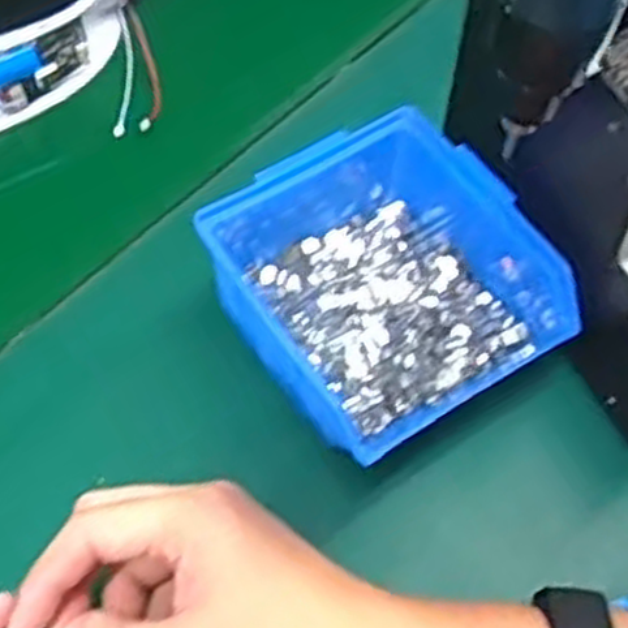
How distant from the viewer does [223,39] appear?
582 mm

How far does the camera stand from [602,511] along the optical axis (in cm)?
44.9

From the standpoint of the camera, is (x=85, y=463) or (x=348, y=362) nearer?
(x=348, y=362)

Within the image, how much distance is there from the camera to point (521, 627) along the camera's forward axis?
0.342 m

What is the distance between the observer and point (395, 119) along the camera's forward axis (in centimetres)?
47.9

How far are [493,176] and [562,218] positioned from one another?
0.042 metres

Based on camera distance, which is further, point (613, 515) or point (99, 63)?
point (99, 63)

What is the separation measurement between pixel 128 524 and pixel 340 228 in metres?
0.212

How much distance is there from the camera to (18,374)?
0.493 m

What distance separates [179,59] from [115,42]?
0.047 metres

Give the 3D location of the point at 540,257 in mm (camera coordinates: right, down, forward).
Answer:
(100, -25, 446)

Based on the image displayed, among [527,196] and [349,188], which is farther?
[349,188]

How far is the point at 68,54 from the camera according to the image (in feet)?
1.878

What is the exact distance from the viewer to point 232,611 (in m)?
0.330

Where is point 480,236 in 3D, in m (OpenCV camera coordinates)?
(0.080, -0.037, 0.486)

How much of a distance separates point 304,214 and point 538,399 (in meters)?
0.147

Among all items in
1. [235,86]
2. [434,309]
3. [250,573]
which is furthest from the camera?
[235,86]

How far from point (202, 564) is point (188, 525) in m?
0.014

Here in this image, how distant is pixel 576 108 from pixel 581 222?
5.0 cm

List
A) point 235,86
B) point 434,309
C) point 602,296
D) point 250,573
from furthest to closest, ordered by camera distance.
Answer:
1. point 235,86
2. point 434,309
3. point 602,296
4. point 250,573

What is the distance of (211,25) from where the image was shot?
0.581m

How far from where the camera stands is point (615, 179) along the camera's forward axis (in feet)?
1.291

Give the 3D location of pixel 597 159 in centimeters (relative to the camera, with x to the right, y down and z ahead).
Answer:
(11.0, -6.0, 39.7)
